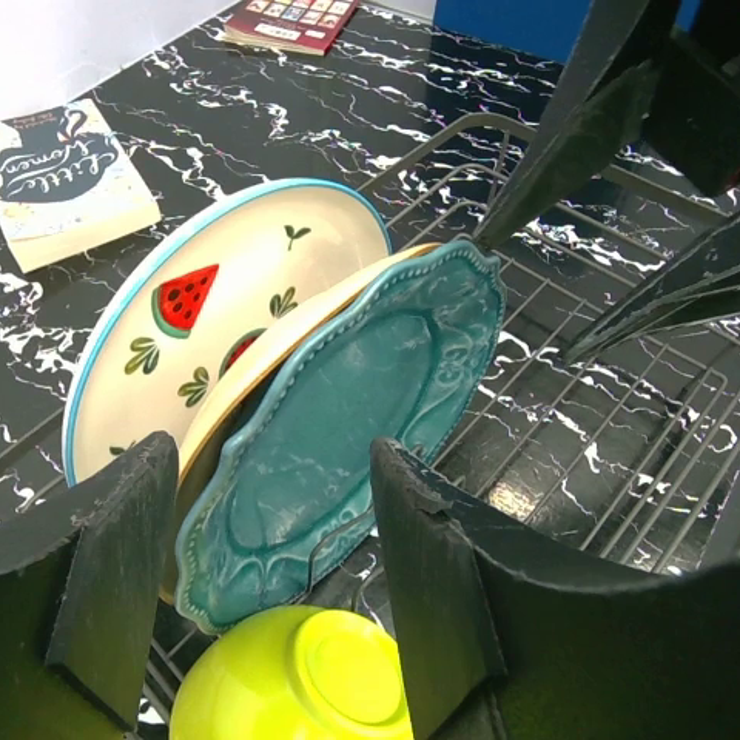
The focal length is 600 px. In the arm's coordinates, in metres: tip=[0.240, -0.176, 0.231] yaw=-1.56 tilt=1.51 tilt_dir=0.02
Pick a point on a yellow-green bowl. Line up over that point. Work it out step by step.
Yellow-green bowl: pixel (302, 671)
Where the gripper would land: (297, 606)
Error right in the picture ≈ 0.003 m
Error up in the picture ≈ -0.029 m
Picture right, in the arm's axes = (cos(yaw), sin(yaw)) = (cos(-1.56), sin(-1.56)) = (0.011, -1.000)
Picture up, in the arm's axes = (-sin(yaw), cos(yaw)) = (1.000, 0.011)
Move = error right · picture right + error up · picture up = 0.003 · (0.011, -1.000) + (-0.029) · (1.000, 0.011) = (-0.029, -0.003) m
Target = tip + move = (0.240, -0.176) + (-0.029, -0.003) = (0.211, -0.179) m
Distance to move = √((-0.029)² + (-0.003)²) = 0.029 m
Already lined up (within 0.02 m)? 0.029 ≥ 0.02, so no
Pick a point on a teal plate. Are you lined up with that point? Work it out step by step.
Teal plate: pixel (395, 369)
Where the gripper would land: (297, 606)
Error right in the picture ≈ 0.046 m
Error up in the picture ≈ 0.088 m
Picture right, in the arm's axes = (cos(yaw), sin(yaw)) = (cos(-1.56), sin(-1.56)) = (0.011, -1.000)
Picture up, in the arm's axes = (-sin(yaw), cos(yaw)) = (1.000, 0.011)
Move = error right · picture right + error up · picture up = 0.046 · (0.011, -1.000) + 0.088 · (1.000, 0.011) = (0.089, -0.045) m
Target = tip + move = (0.240, -0.176) + (0.089, -0.045) = (0.329, -0.221) m
Distance to move = √(0.089² + (-0.045)²) = 0.100 m
Lined up (within 0.02 m)? 0.100 ≥ 0.02, so no
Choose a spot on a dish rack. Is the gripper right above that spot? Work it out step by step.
Dish rack: pixel (611, 450)
Where the gripper would land: (297, 606)
Error right in the picture ≈ 0.200 m
Error up in the picture ≈ 0.122 m
Picture right, in the arm's axes = (cos(yaw), sin(yaw)) = (cos(-1.56), sin(-1.56)) = (0.011, -1.000)
Picture up, in the arm's axes = (-sin(yaw), cos(yaw)) = (1.000, 0.011)
Move = error right · picture right + error up · picture up = 0.200 · (0.011, -1.000) + 0.122 · (1.000, 0.011) = (0.124, -0.199) m
Target = tip + move = (0.240, -0.176) + (0.124, -0.199) = (0.364, -0.375) m
Distance to move = √(0.124² + (-0.199)²) = 0.234 m
Lined up (within 0.02 m)? 0.234 ≥ 0.02, so no
